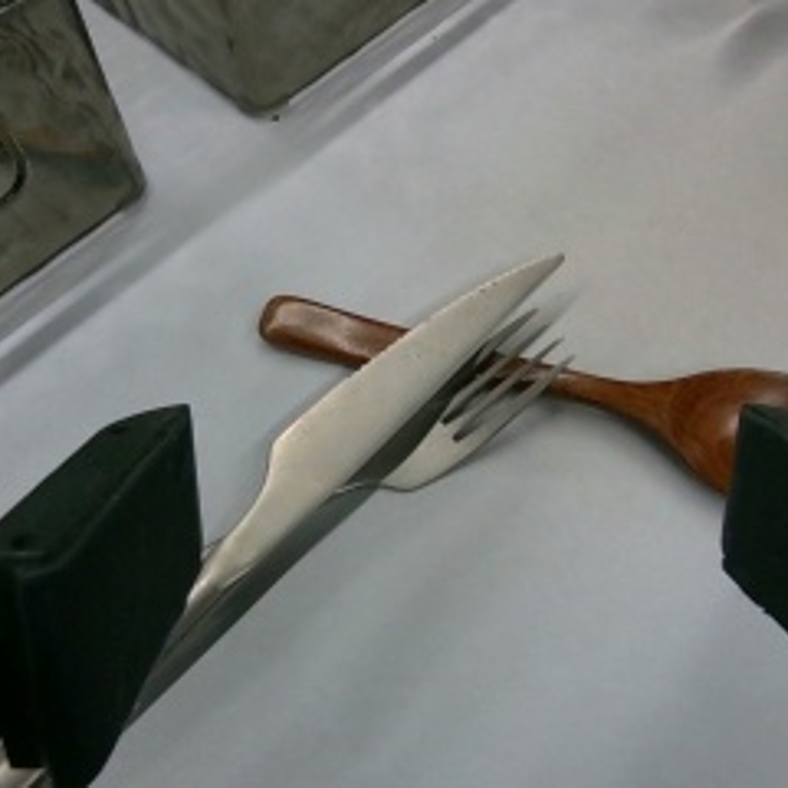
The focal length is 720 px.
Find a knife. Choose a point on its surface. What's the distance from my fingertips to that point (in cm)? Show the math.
Where the fingertips would meet: pixel (467, 442), depth ≈ 11.4 cm
Knife: pixel (343, 435), depth ≈ 18.5 cm
Forward = object depth - fingertip depth = 18.5 - 11.4 = 7.1 cm
Right of the fingertips ≈ -2.6 cm
Down from the fingertips ≈ 0.3 cm
Total distance = √(forward² + right² + down²) = √(7.1² + (-2.6)² + 0.3²) = 7.6 cm
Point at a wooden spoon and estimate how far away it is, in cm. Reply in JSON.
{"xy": [684, 408], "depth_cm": 19.5}
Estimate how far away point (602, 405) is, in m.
0.198
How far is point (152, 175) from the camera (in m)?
0.237
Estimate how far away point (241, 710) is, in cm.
17.1
